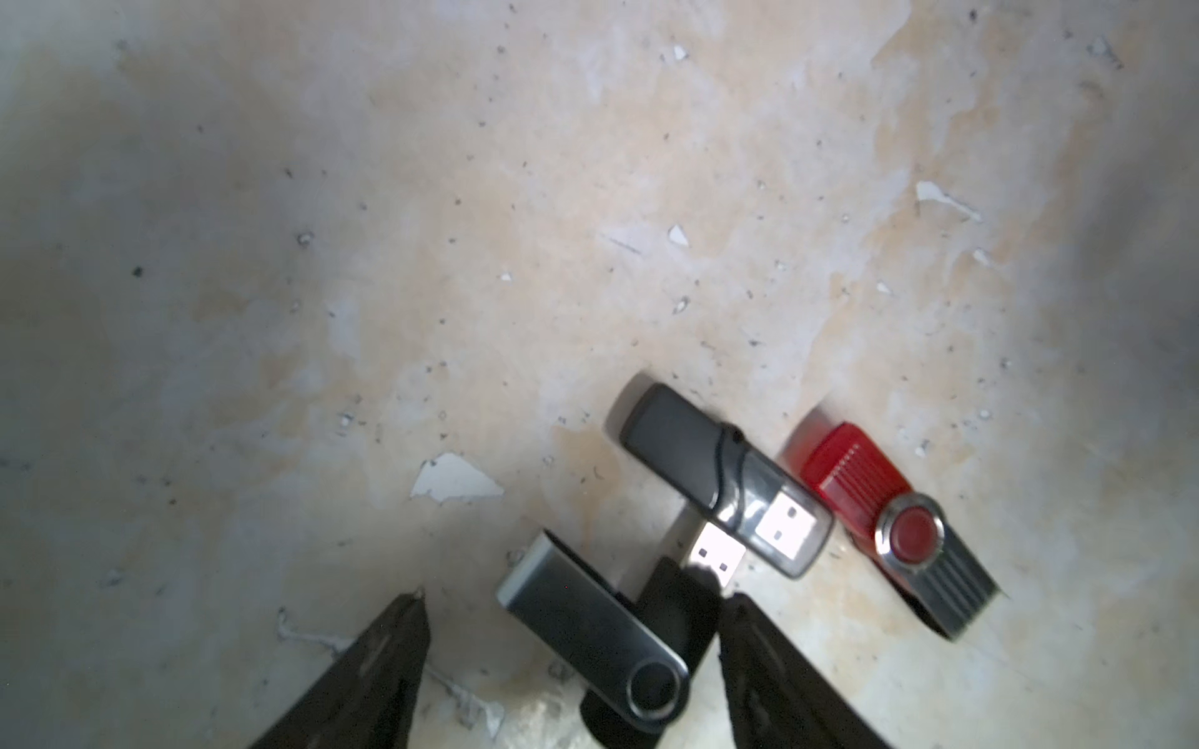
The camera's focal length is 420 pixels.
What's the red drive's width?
It measures about 0.019 meters.
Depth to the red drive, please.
It's roughly 0.096 meters from the lens.
